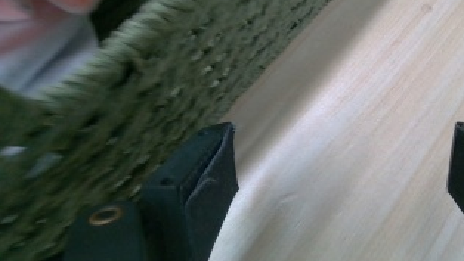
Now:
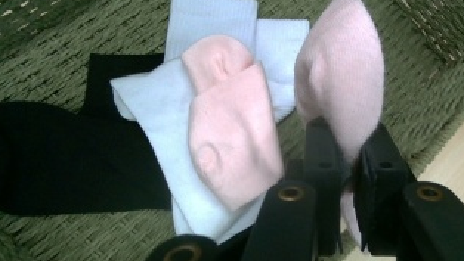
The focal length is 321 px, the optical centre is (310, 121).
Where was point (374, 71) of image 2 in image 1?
out of view
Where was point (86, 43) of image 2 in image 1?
out of view
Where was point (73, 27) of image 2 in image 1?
out of view
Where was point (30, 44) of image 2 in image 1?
out of view
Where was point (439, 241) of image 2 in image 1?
on the gripper
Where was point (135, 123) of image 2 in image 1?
out of view
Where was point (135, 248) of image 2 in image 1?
out of view
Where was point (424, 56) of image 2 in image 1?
out of view
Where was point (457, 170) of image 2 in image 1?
out of view
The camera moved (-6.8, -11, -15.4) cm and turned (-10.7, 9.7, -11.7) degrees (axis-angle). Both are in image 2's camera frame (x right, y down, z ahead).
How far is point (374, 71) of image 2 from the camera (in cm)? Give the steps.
In image 1: out of view, so can't triangulate
Depth ≈ 9.2 cm
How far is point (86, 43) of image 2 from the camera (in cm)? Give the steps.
In image 1: out of view, so can't triangulate
Depth ≈ 24.8 cm
